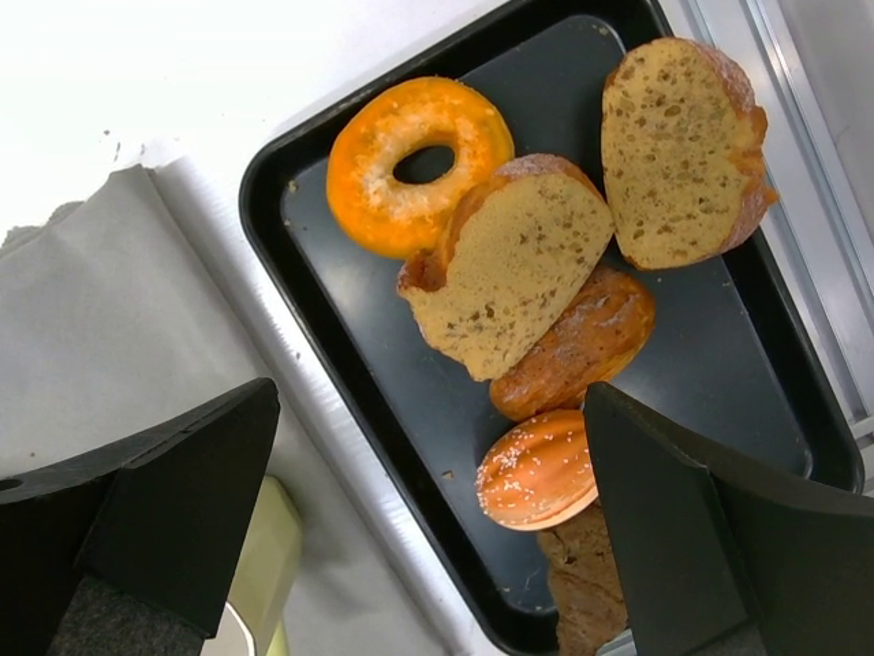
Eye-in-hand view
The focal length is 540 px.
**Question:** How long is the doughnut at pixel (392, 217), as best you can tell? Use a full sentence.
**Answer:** Measured end to end, the doughnut at pixel (392, 217) is approximately 9.4 cm.

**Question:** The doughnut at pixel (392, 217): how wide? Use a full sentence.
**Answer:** The span of the doughnut at pixel (392, 217) from edge to edge is 6.5 cm.

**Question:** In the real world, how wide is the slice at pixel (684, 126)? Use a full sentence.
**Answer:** A grasp on the slice at pixel (684, 126) requires a jaw opening of about 7.4 cm.

